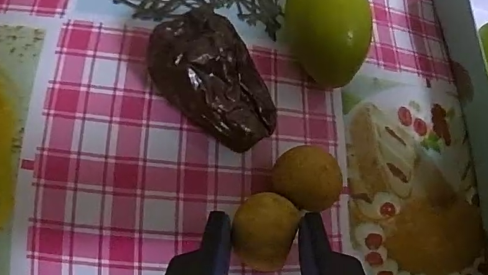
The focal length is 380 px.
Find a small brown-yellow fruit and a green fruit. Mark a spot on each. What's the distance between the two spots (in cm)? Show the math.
Small brown-yellow fruit: at (307, 173), depth ≈ 13.1 cm
Green fruit: at (327, 10), depth ≈ 14.6 cm
Difference across the image ≈ 6.3 cm
Depth difference = 14.6 − 13.1 = 1.5 cm
Total distance = √(difference across the image² + depth difference²) = √(6.3² + 1.5²) = 6.5 cm
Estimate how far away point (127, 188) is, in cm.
13.1
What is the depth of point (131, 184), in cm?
13.2
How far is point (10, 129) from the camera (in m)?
0.121
